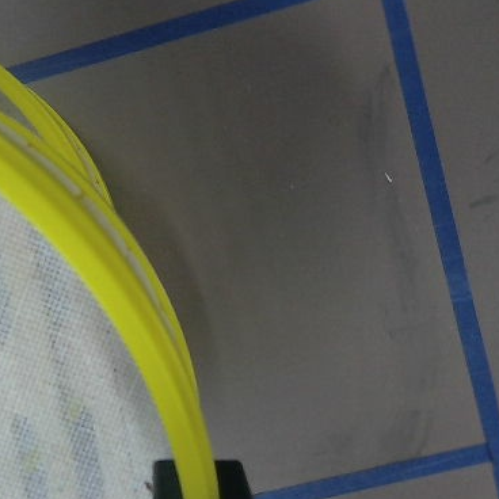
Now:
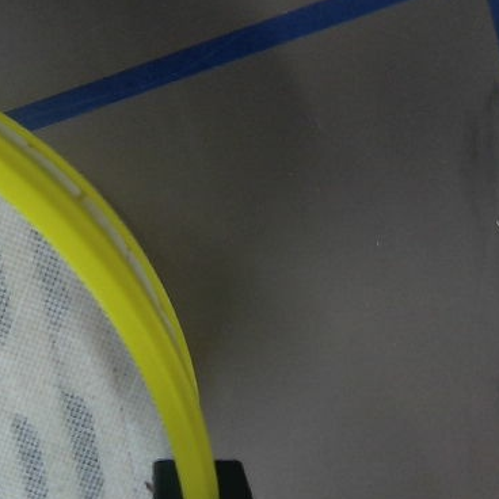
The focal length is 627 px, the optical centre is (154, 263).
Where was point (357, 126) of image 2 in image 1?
[278, 92]
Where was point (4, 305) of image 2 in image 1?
moved
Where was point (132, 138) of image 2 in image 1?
[102, 93]
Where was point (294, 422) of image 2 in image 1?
[220, 329]
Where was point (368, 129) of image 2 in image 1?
[286, 95]
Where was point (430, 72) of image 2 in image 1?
[336, 53]
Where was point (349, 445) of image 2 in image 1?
[263, 351]
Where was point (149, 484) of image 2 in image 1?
moved
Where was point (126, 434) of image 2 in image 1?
moved
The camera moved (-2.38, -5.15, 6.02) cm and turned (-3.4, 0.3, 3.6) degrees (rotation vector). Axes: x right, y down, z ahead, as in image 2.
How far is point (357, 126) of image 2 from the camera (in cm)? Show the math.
Same point in image 1: (278, 92)
Lens distortion: small
With the camera's turn undone = (278, 92) rotated by (3.4, -0.3, -3.6) degrees = (265, 44)
Disparity in x = 265 - 357 = -92 px
Pixels from centre = 265 - 154 = 111 px
Depth = (focal length * move right - pixels from centre * move ahead) / disparity = (627 * (-2.38) - 111 * 6.02) / (-92) = (-1492.26 - 668.22) / (-92) = -2160.48 / (-92) = 23.5 cm
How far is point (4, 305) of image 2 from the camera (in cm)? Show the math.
Same point in image 1: it moved, so can't triangulate
Depth by eye ≈ 15.7 cm
